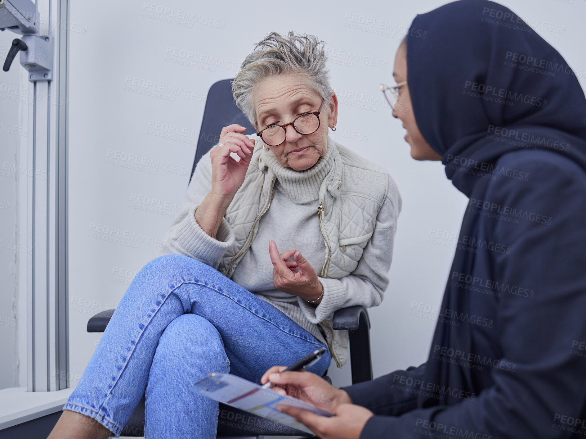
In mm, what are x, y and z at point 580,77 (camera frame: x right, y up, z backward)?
(1027, 506, -1597)

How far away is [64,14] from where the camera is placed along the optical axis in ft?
5.72

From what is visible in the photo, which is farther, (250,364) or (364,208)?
(364,208)

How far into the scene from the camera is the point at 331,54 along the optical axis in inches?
71.6

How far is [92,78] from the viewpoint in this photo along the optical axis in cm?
203

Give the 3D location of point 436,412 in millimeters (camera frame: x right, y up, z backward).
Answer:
(172, -231, -535)

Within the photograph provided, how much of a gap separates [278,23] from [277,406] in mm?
1672

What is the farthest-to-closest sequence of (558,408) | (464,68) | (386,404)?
(386,404) → (464,68) → (558,408)

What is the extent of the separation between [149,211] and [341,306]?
3.73 feet

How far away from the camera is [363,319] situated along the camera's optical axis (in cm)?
111

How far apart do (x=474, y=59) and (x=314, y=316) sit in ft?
2.77

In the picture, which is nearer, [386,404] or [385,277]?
[386,404]

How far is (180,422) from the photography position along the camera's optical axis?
84 cm

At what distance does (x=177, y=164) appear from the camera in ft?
6.50

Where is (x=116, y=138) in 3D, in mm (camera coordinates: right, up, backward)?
(-798, 368, -2023)

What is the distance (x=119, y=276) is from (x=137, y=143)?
61 centimetres

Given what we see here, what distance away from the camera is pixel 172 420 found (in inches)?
33.2

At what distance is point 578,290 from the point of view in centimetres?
46

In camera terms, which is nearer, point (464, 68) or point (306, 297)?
point (464, 68)

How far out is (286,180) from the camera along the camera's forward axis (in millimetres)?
1321

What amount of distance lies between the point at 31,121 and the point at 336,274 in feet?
4.46

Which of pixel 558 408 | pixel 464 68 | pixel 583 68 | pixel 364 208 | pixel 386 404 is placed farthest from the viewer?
pixel 583 68

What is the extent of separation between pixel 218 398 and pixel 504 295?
391mm
